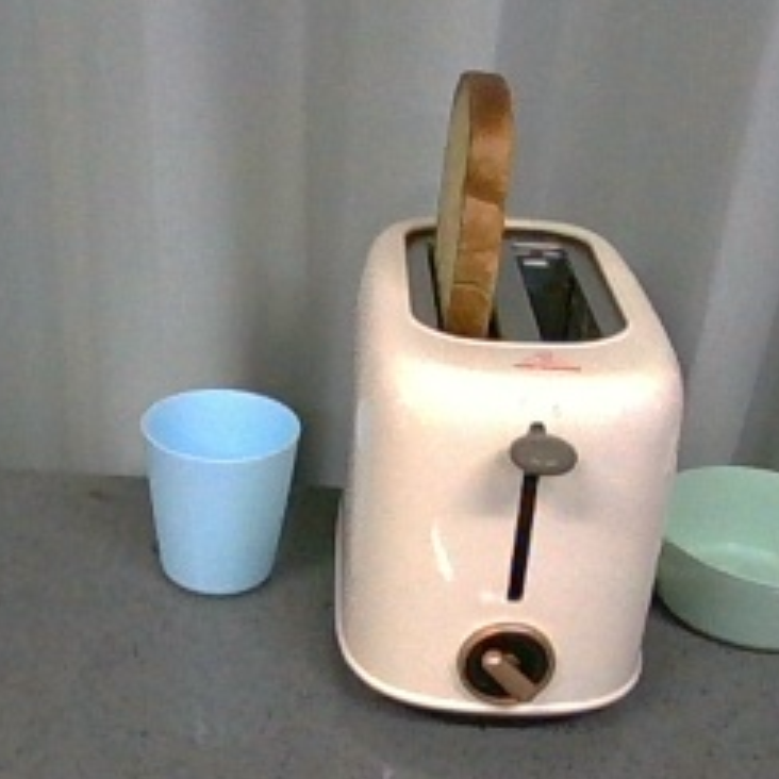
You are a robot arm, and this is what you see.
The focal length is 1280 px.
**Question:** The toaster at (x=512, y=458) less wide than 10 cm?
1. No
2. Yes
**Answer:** 1

